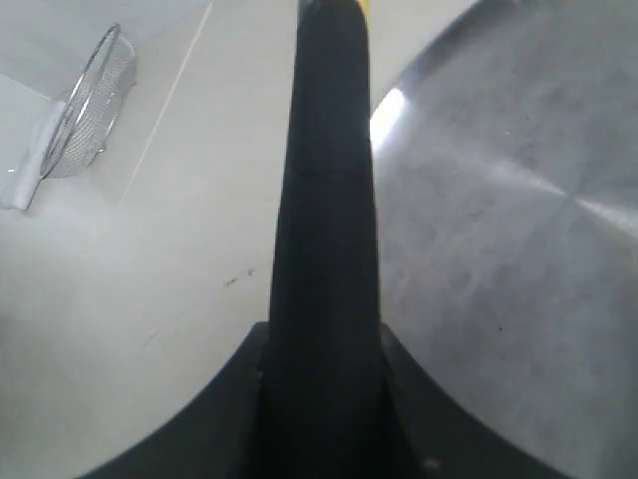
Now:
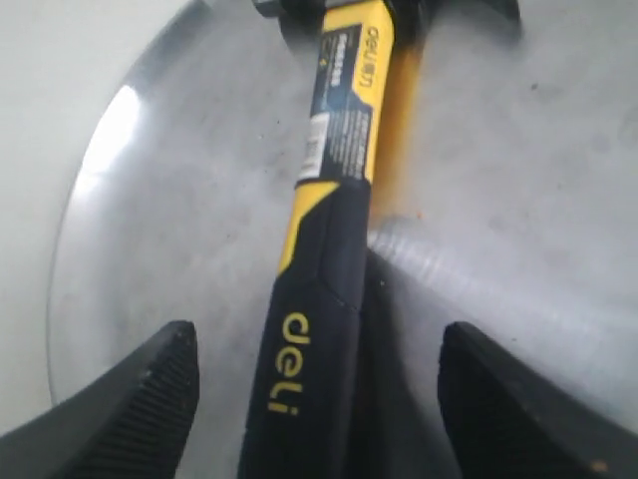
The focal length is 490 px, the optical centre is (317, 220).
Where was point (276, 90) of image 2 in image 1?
[526, 90]
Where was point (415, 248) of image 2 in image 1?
out of view
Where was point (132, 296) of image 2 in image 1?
[385, 261]
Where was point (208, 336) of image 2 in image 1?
[453, 296]
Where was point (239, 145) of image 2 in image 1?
[487, 139]
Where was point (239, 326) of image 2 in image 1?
[482, 289]
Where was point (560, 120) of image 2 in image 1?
out of view
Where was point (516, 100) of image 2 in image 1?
out of view
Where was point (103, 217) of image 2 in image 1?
hidden
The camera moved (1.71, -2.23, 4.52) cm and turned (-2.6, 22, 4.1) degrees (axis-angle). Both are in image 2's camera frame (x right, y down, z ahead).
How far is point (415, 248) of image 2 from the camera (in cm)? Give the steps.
In image 1: out of view, so can't triangulate
Depth ≈ 16.2 cm
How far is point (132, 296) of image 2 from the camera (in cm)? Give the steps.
In image 1: (385, 261)
Lens distortion: small
With the camera's turn undone = (385, 261) rotated by (2.6, -22, -4.1) degrees = (196, 241)
Shift in x = 196 - 132 = 64 px
Pixels from centre = 196 - 317 = -121 px
Depth = (focal length × move right - pixels from centre × move ahead) / shift = (490 × 1.71 - (-121) × 4.52) / 64 = (837.9 - (-546.92)) / 64 = 1384.82 / 64 = 21.6 cm
